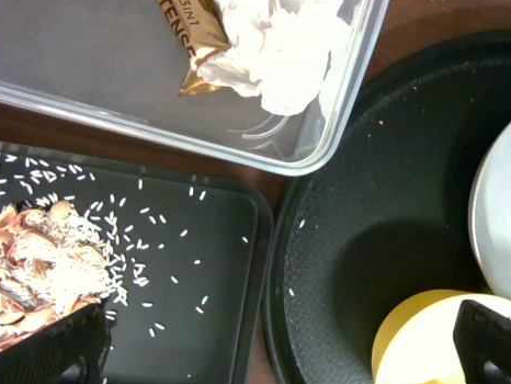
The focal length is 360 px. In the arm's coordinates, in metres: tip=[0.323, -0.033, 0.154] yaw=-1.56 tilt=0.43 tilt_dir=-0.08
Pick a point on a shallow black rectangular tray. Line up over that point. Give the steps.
Shallow black rectangular tray: pixel (186, 283)
Spot straight below the gripper: (273, 238)
Offset right in the image: about -0.061 m
Offset up in the image: about -0.034 m
Image right, in the arm's axes = (cos(yaw), sin(yaw)) = (cos(-1.56), sin(-1.56)) = (0.011, -1.000)
Image up, in the arm's axes = (-sin(yaw), cos(yaw)) = (1.000, 0.011)
Move = offset right * image right + offset up * image up = -0.061 * (0.011, -1.000) + (-0.034) * (1.000, 0.011) = (-0.035, 0.061) m
Goal = tip + move = (0.323, -0.033) + (-0.035, 0.061) = (0.288, 0.028) m
Length of the move = sqrt((-0.035)^2 + 0.061^2) = 0.070 m
Lined up already (within 0.02 m)? 0.070 >= 0.02, so no
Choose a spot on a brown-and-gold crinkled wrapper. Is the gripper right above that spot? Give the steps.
Brown-and-gold crinkled wrapper: pixel (191, 31)
Spot straight below the gripper: (273, 238)
Offset right in the image: about -0.051 m
Offset up in the image: about 0.128 m
Image right, in the arm's axes = (cos(yaw), sin(yaw)) = (cos(-1.56), sin(-1.56)) = (0.011, -1.000)
Image up, in the arm's axes = (-sin(yaw), cos(yaw)) = (1.000, 0.011)
Move = offset right * image right + offset up * image up = -0.051 * (0.011, -1.000) + 0.128 * (1.000, 0.011) = (0.127, 0.052) m
Goal = tip + move = (0.323, -0.033) + (0.127, 0.052) = (0.450, 0.019) m
Length of the move = sqrt(0.127^2 + 0.052^2) = 0.137 m
Lined up (within 0.02 m)? 0.137 >= 0.02, so no
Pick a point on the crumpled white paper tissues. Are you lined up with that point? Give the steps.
Crumpled white paper tissues: pixel (279, 46)
Spot straight below the gripper: (273, 238)
Offset right in the image: about 0.001 m
Offset up in the image: about 0.111 m
Image right, in the arm's axes = (cos(yaw), sin(yaw)) = (cos(-1.56), sin(-1.56)) = (0.011, -1.000)
Image up, in the arm's axes = (-sin(yaw), cos(yaw)) = (1.000, 0.011)
Move = offset right * image right + offset up * image up = 0.001 * (0.011, -1.000) + 0.111 * (1.000, 0.011) = (0.111, 0.000) m
Goal = tip + move = (0.323, -0.033) + (0.111, 0.000) = (0.434, -0.033) m
Length of the move = sqrt(0.111^2 + 0.000^2) = 0.111 m
Lined up (within 0.02 m)? 0.111 >= 0.02, so no
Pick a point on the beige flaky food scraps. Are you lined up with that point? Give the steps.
Beige flaky food scraps: pixel (15, 266)
Spot straight below the gripper: (273, 238)
Offset right in the image: about -0.172 m
Offset up in the image: about -0.019 m
Image right, in the arm's axes = (cos(yaw), sin(yaw)) = (cos(-1.56), sin(-1.56)) = (0.011, -1.000)
Image up, in the arm's axes = (-sin(yaw), cos(yaw)) = (1.000, 0.011)
Move = offset right * image right + offset up * image up = -0.172 * (0.011, -1.000) + (-0.019) * (1.000, 0.011) = (-0.021, 0.172) m
Goal = tip + move = (0.323, -0.033) + (-0.021, 0.172) = (0.302, 0.139) m
Length of the move = sqrt((-0.021)^2 + 0.172^2) = 0.173 m
Lined up (within 0.02 m)? 0.173 >= 0.02, so no
